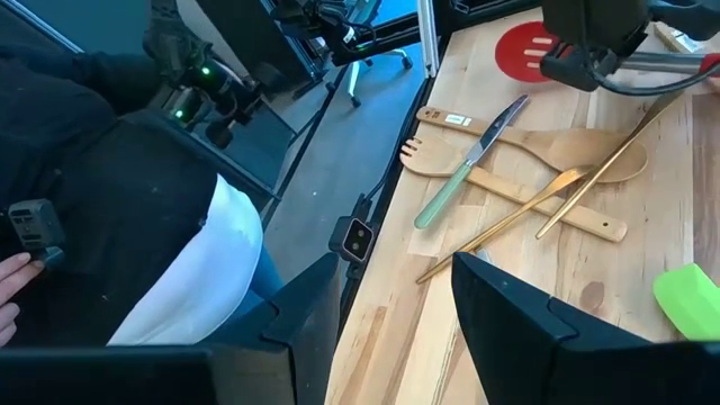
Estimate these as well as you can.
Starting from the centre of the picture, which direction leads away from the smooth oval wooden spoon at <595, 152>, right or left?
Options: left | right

left

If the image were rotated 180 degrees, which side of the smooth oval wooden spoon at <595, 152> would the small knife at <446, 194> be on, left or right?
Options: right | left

right

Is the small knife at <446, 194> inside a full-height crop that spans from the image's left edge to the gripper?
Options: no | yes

no

